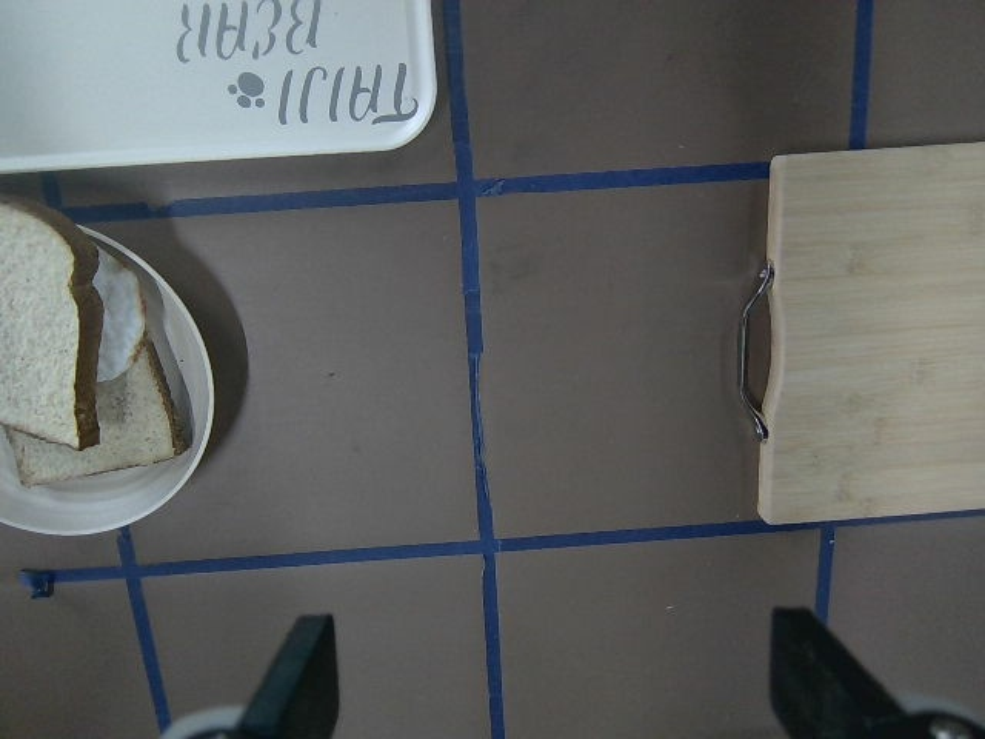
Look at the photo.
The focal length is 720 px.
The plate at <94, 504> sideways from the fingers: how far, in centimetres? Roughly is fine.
27 centimetres left
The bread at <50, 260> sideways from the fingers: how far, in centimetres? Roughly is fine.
25 centimetres left
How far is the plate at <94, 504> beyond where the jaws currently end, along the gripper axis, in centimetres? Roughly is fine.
29 centimetres
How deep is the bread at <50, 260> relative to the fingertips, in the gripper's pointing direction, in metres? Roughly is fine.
0.23 metres
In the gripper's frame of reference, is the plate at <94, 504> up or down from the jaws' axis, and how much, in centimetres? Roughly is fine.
6 centimetres down
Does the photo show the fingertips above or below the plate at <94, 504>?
below
